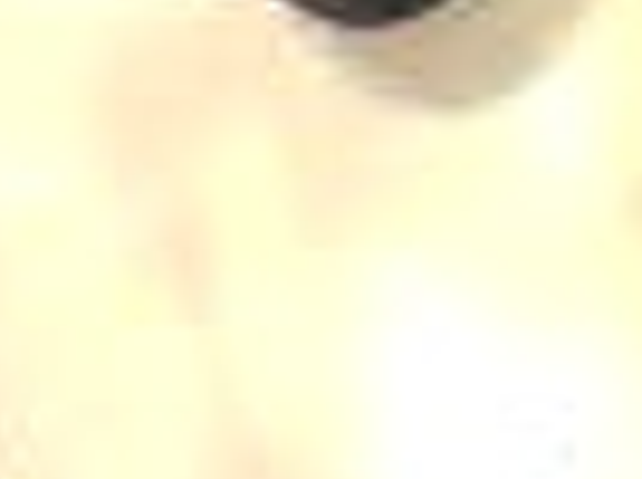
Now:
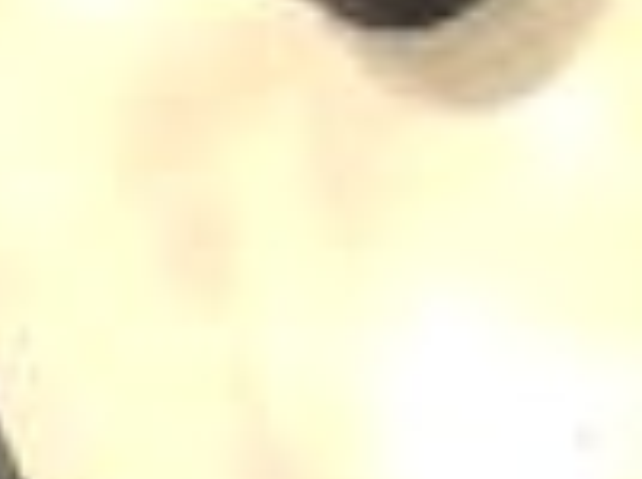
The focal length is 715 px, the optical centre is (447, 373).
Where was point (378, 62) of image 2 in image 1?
[354, 59]
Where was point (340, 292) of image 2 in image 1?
[316, 299]
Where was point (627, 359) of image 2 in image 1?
[616, 370]
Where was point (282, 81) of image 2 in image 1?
[254, 79]
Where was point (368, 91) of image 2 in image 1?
[345, 89]
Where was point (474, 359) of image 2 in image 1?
[456, 370]
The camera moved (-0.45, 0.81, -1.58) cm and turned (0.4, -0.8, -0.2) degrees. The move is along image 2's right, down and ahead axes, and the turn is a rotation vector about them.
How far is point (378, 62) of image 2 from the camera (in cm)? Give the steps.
In image 1: (354, 59)
Lens distortion: too large to triangulate
Depth by eye ~ 33.4 cm
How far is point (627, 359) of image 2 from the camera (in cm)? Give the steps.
In image 1: (616, 370)
Lens distortion: small
Without the rotation = (616, 370) rotated by (-0.4, 0.8, 0.2) degrees = (627, 376)
Shift in y = 376 - 359 = 17 px
Pixels from centre = 376 - 373 = 3 px
Depth = (focal length * move down - pixels from centre * move ahead) / shift = (715 * 0.81 - 3 * (-1.58)) / 17 = (579.15 - (-4.74)) / 17 = 583.89 / 17 = 34.3 cm
